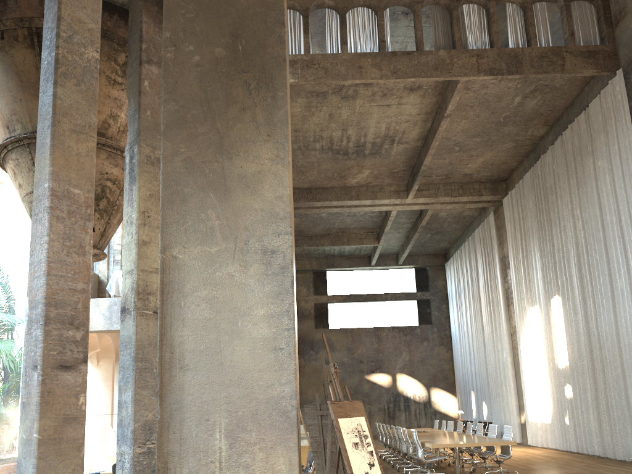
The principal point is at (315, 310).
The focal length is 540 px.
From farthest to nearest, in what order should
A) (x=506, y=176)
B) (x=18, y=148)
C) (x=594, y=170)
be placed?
(x=506, y=176) → (x=594, y=170) → (x=18, y=148)

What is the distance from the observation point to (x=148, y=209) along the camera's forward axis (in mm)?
5743

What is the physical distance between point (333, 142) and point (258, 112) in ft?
39.8

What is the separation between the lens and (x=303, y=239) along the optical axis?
81.6ft

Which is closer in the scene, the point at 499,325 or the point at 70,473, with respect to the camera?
the point at 70,473

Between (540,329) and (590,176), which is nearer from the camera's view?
(590,176)

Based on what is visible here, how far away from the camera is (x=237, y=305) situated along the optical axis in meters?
4.36

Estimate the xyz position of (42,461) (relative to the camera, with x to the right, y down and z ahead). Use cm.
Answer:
(-173, 96, 343)

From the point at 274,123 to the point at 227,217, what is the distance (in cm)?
93

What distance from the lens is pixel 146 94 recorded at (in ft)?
19.5

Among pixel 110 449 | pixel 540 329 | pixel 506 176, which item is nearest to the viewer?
pixel 540 329

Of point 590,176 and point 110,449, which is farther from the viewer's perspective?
point 110,449

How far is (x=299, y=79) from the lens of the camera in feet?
40.3

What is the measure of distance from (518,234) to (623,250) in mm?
6119

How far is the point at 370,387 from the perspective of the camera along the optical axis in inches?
1090

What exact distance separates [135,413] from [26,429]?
5.84ft

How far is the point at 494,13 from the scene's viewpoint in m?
12.6

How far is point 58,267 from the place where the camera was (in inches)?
145

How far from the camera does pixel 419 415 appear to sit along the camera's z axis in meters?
27.4

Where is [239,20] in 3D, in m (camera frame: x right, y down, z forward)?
(-0.68, -2.58, 4.83)

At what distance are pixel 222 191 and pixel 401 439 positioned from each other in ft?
30.0

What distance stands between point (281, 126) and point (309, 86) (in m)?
9.65

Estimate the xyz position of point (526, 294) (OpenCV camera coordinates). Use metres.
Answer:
(6.89, -0.53, 17.72)
